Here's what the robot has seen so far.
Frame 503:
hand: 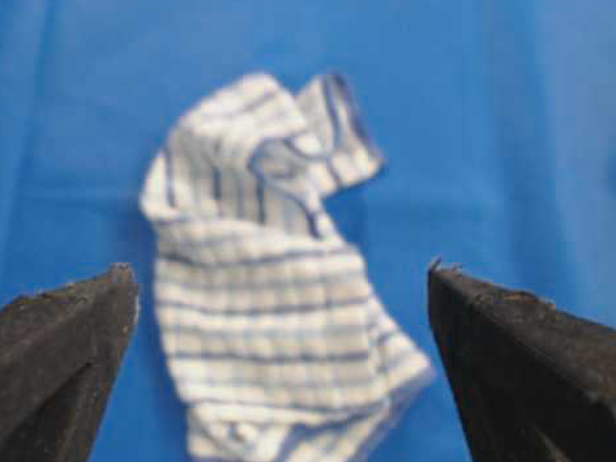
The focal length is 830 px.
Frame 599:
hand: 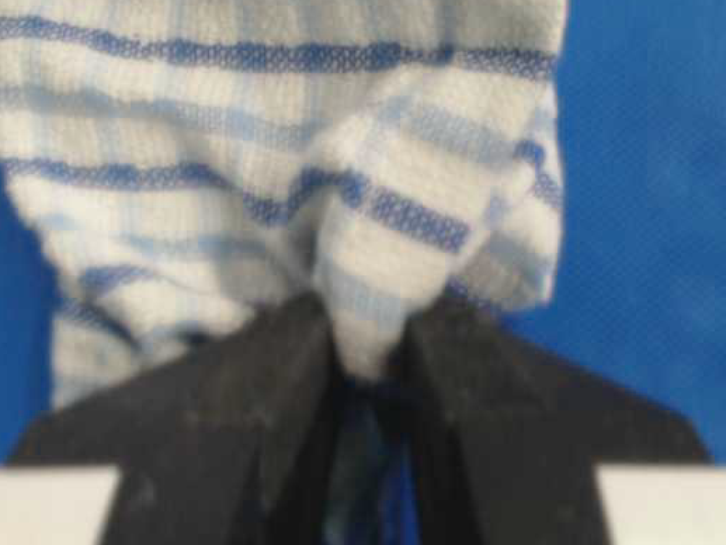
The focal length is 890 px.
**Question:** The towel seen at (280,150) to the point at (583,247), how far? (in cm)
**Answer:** 5.2 centimetres

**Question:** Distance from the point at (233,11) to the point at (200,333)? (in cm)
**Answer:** 5.1 centimetres

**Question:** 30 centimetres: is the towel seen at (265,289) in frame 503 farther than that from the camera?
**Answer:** Yes

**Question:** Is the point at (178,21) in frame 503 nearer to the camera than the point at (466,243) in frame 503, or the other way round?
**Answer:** The point at (466,243) in frame 503

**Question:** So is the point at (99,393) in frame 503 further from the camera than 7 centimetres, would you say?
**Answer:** Yes

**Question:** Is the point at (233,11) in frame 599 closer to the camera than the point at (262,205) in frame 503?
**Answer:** Yes

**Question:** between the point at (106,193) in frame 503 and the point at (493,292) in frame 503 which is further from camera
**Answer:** The point at (106,193) in frame 503

